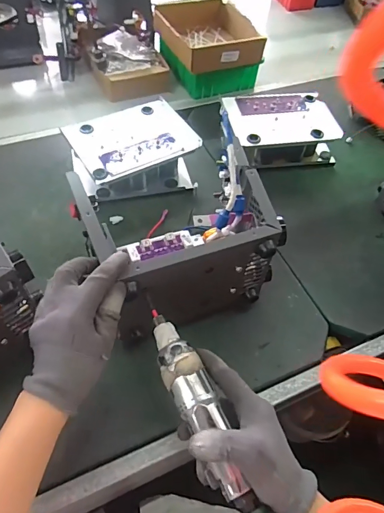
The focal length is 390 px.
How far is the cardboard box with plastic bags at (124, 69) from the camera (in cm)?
89.2
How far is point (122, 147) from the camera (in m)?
0.66
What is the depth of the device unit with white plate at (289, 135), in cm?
75.8
